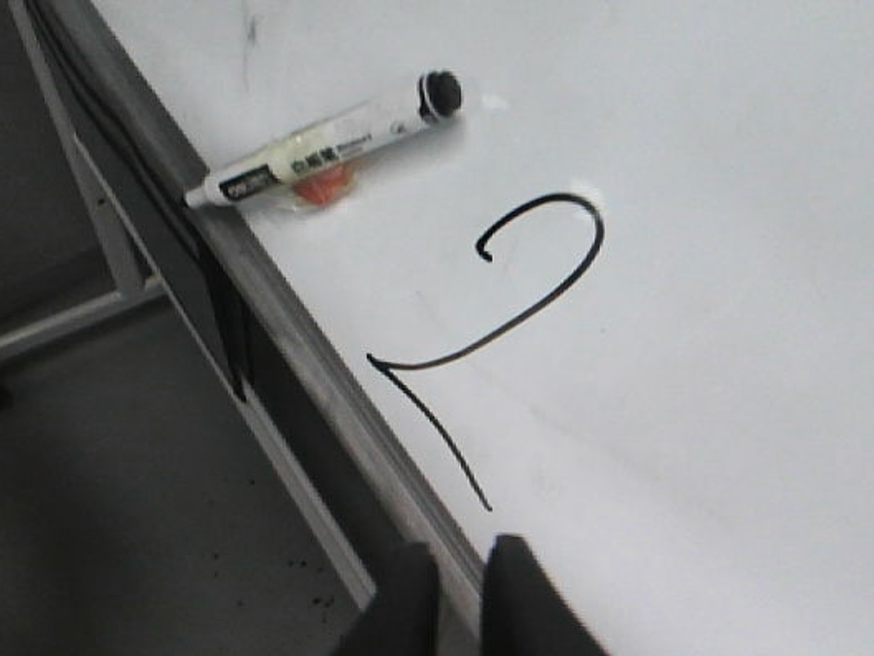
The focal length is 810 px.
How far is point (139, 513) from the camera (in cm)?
117.1
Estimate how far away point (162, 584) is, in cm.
112.0
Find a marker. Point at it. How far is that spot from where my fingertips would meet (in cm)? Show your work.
Where the fingertips would meet: at (477, 599), depth ≈ 11.7 cm
Marker: at (379, 123), depth ≈ 27.7 cm
Ahead = object depth − fingertip depth = 27.7 − 11.7 = 16.0 cm
Right of the fingertips ≈ -3.3 cm
Down from the fingertips ≈ -12.0 cm
Total distance = √(ahead² + right² + down²) = √(16.0² + (-3.3)² + (-12.0)²) = 20.3 cm
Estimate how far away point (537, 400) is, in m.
0.27
